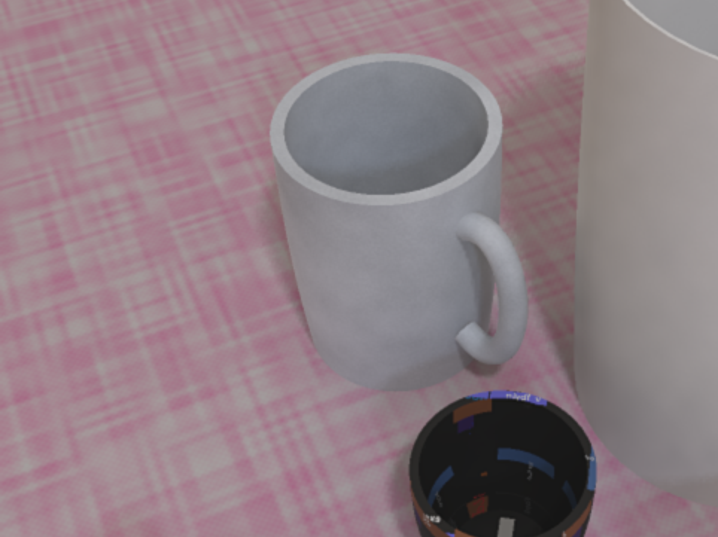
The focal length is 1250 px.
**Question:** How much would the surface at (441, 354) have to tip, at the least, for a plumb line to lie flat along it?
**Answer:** 4°.

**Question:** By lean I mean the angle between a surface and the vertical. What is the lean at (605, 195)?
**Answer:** 1°.

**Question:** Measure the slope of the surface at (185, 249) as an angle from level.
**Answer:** 0°.

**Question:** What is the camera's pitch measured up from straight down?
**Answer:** 43°.

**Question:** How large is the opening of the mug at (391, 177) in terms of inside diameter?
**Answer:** 6.9 cm.

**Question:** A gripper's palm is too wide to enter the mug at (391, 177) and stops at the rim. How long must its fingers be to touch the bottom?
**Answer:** 10.0 cm.

